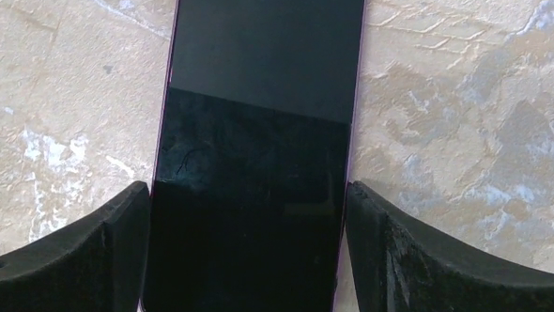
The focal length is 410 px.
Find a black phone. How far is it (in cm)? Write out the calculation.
Location: (258, 120)
Edges: (160, 134), (348, 153)
Size in the image = sqrt((348 - 160)^2 + (153 - 134)^2) = 189 px
Physical size ≈ 7.2 cm
Distance from the camera = focal length * physical size / size in the image = 410 * 7.2 / 189 = 15.6 cm
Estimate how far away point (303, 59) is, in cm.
15.3
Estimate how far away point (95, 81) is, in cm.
16.5
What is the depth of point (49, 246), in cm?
8.7
